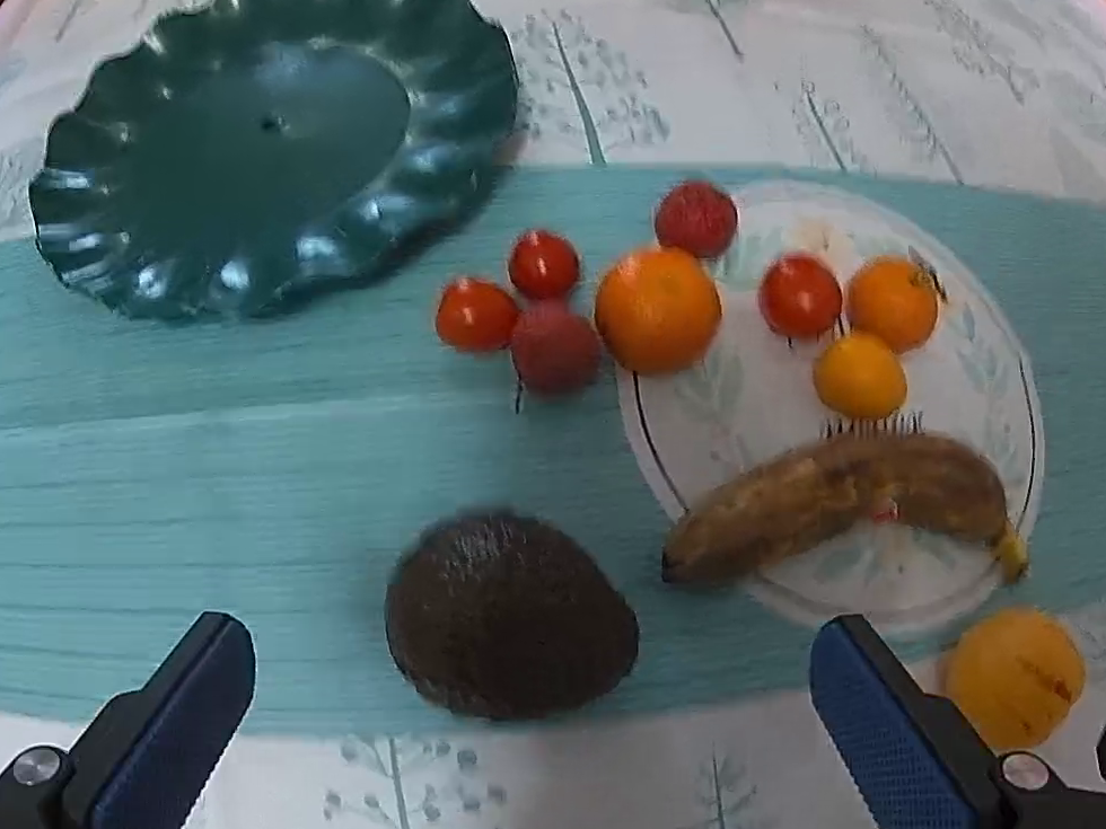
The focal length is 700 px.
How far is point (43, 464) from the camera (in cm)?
23.5
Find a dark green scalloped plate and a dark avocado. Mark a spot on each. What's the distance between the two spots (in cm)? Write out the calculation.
Dark green scalloped plate: pixel (270, 144), depth ≈ 29.2 cm
Dark avocado: pixel (509, 615), depth ≈ 17.2 cm
Gap across the image ≈ 21.5 cm
Depth gap = 29.2 − 17.2 = 12.0 cm
Straight-line distance = √(gap across the image² + depth gap²) = √(21.5² + 12.0²) = 24.6 cm
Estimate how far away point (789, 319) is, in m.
0.249
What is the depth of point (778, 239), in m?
0.285
